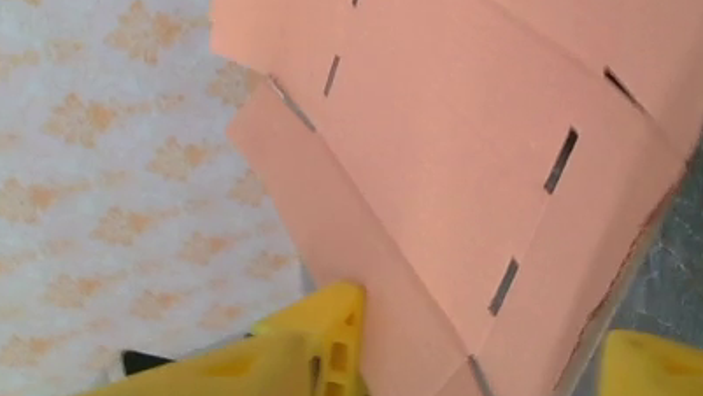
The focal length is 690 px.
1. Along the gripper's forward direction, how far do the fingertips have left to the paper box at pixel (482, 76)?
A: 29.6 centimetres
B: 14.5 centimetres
B
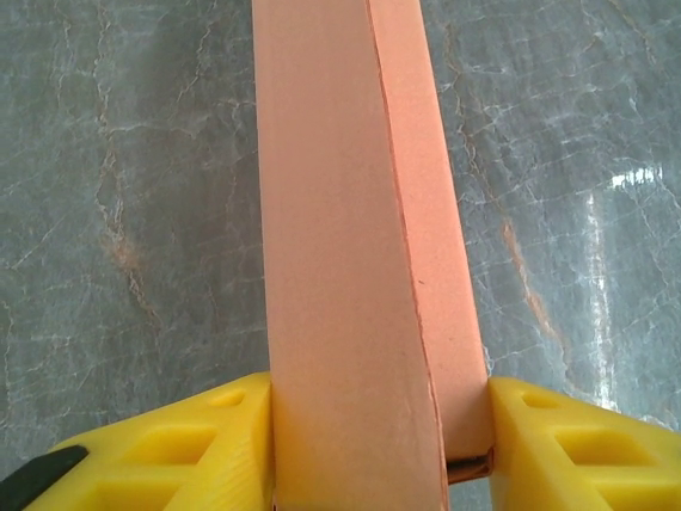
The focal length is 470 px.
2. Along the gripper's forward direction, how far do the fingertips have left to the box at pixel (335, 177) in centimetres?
1.9 centimetres.
